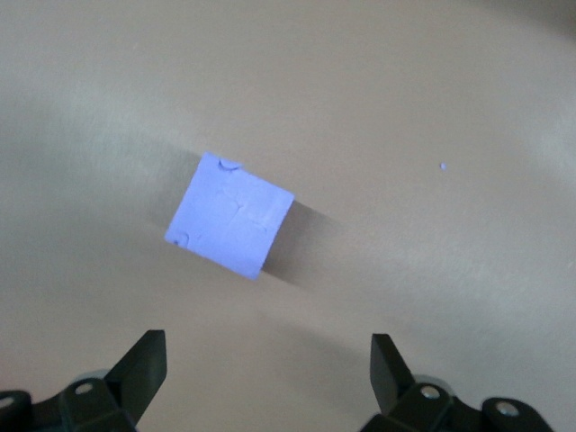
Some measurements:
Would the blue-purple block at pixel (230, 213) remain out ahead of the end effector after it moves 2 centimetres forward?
Yes.
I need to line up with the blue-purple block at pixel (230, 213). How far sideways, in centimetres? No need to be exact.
Left: 3 centimetres.
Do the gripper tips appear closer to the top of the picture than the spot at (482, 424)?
Yes.
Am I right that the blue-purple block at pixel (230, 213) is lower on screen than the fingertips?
No.
